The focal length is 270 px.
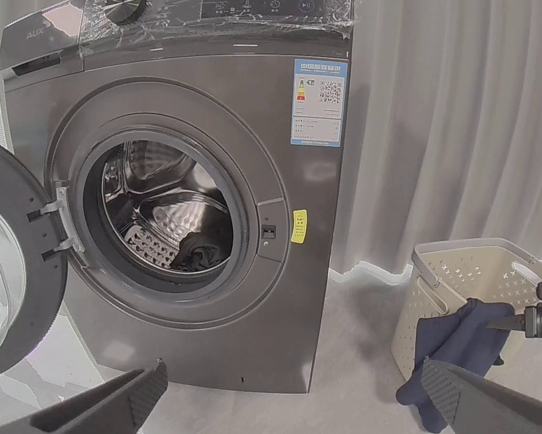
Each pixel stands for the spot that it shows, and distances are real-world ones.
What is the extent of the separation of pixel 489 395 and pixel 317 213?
345 millimetres

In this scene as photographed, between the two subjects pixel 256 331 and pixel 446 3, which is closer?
pixel 256 331

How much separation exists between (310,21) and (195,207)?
1.839ft

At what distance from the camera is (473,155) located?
81.1 cm

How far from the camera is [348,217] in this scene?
0.968 metres

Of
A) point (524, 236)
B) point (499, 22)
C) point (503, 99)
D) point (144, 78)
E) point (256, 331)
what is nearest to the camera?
point (144, 78)

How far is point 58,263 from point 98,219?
0.114 metres

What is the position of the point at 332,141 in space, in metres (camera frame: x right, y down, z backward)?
(0.080, -0.100, -0.349)

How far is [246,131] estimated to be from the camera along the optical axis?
357 mm

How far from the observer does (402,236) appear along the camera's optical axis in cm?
98.3

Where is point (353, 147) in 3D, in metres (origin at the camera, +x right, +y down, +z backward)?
(0.274, -0.236, -0.870)

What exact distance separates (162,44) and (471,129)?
980mm

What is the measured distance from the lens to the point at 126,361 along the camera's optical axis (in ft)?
1.972

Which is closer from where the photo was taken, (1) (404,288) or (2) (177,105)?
(2) (177,105)

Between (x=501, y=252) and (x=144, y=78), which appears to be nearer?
(x=144, y=78)

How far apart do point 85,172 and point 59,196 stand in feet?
0.299

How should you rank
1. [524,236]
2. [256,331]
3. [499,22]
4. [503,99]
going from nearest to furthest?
[256,331] → [499,22] → [503,99] → [524,236]

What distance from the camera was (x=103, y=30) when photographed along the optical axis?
299mm

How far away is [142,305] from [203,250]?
0.173m

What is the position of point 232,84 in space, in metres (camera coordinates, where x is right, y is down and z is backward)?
(-0.051, -0.170, -0.329)

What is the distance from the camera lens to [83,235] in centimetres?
45.9

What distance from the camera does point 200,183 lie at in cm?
70.3

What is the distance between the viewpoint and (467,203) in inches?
35.50
